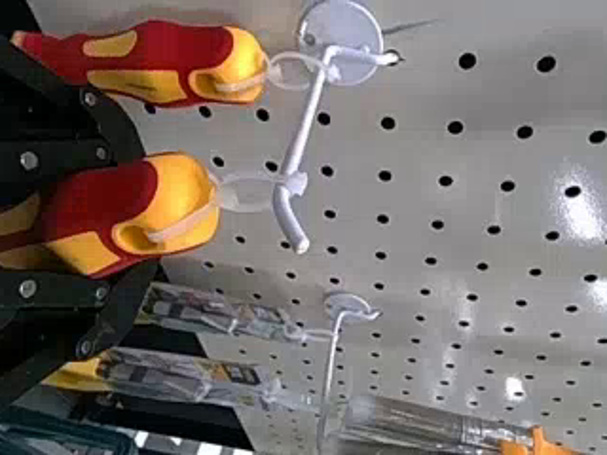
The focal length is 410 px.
Answer this for the image: the spot at <359, 230> closer to the camera than the spot at <312, 52>?
[a] No
[b] Yes
a
Answer this for the image: the spot at <461, 137> closer to the camera than the spot at <260, 399>?
[a] No
[b] Yes
b
Answer this for the image: the spot at <560, 336> closer to the camera than the spot at <475, 205>?
[a] No
[b] Yes
a
Quick one: depth of the spot at <444, 313>?
[a] 15 cm
[b] 26 cm
b
